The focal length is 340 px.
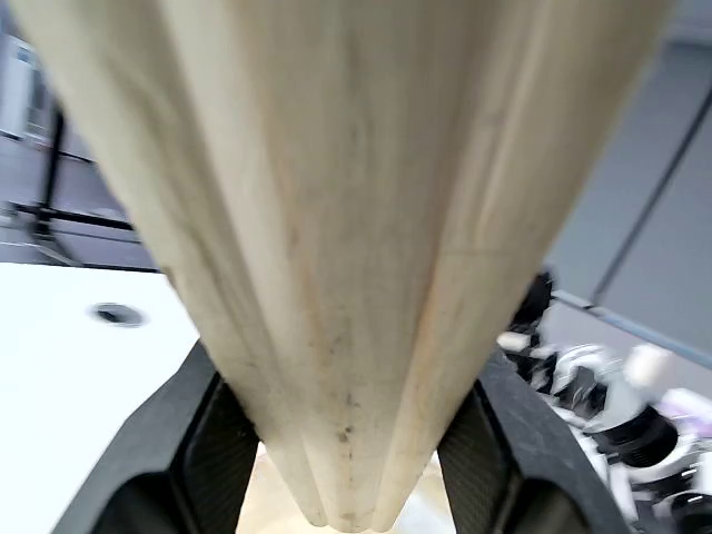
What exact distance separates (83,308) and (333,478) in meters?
0.44

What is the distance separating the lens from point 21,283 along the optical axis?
38.7 cm

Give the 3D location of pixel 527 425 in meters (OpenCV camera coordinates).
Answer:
(0.028, 0.022, 0.056)

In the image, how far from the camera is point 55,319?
356 millimetres

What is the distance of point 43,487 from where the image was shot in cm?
20.7

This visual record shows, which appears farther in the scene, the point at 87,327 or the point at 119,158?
the point at 87,327

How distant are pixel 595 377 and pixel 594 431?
5.0cm

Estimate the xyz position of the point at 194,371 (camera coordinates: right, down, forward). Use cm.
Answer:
(-3.1, 1.5, 6.5)

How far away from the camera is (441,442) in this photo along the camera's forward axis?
77 millimetres

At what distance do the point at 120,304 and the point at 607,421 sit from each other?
0.55 m

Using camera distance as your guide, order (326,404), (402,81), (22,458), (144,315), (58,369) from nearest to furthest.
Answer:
(402,81)
(326,404)
(22,458)
(58,369)
(144,315)

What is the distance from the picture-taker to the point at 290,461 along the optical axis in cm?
8.1

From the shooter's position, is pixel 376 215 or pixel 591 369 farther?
pixel 591 369

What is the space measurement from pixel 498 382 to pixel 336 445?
0.116 ft

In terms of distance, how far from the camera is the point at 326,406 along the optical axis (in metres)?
0.06

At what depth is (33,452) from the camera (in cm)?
22.4

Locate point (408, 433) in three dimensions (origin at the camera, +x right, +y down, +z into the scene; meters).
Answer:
(0.011, 0.029, 0.068)

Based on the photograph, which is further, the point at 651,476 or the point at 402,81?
the point at 651,476

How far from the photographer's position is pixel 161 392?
2.42 inches

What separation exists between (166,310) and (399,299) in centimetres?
49.6

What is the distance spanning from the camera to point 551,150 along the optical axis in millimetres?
36

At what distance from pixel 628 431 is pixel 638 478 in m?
0.06

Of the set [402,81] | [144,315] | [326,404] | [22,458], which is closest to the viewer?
[402,81]
